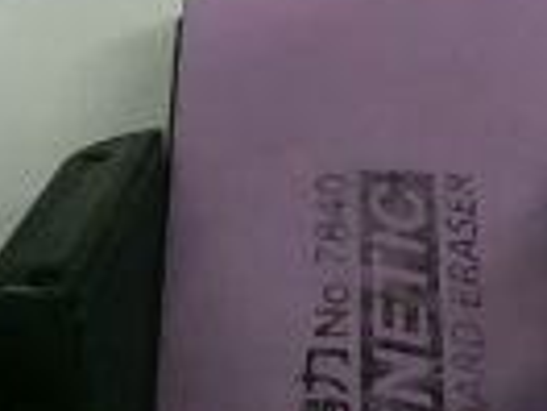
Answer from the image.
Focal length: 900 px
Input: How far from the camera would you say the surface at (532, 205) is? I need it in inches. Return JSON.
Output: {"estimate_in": 3.5}
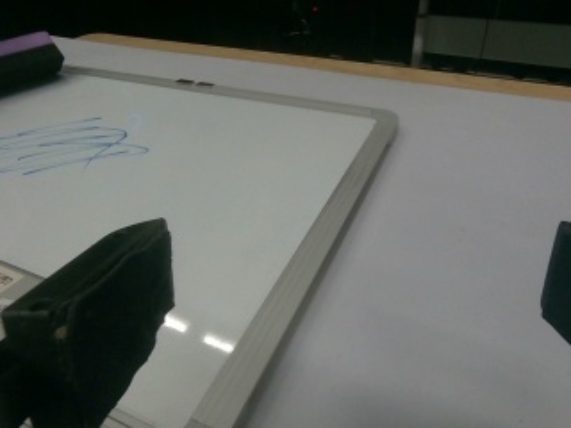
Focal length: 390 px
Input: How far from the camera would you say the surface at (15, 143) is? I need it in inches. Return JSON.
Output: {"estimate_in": 13.2}
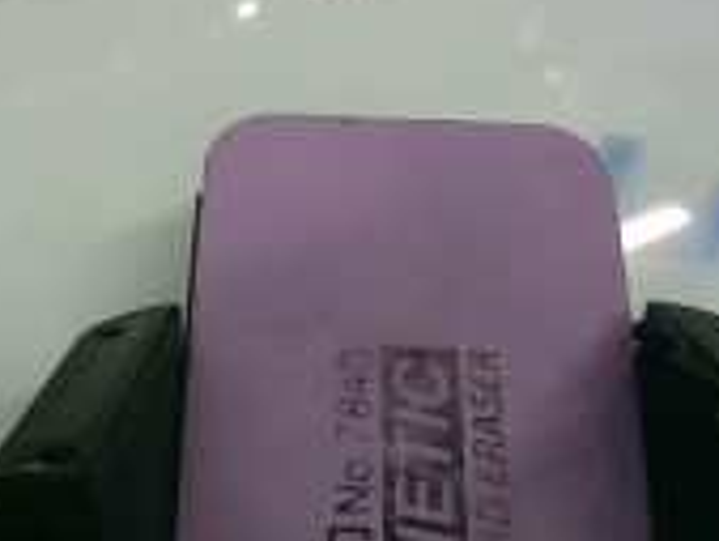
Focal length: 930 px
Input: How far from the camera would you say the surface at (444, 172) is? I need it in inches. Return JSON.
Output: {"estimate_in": 4.0}
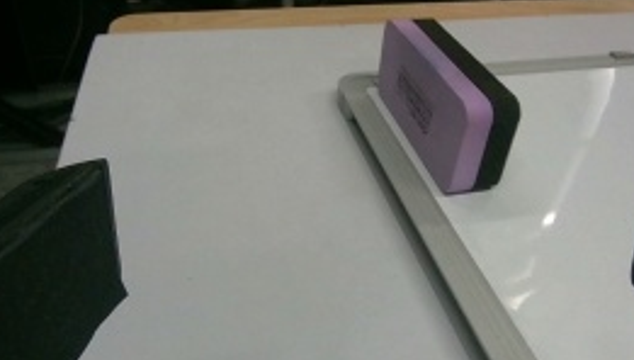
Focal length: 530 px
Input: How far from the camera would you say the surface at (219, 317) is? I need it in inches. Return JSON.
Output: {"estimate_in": 8.3}
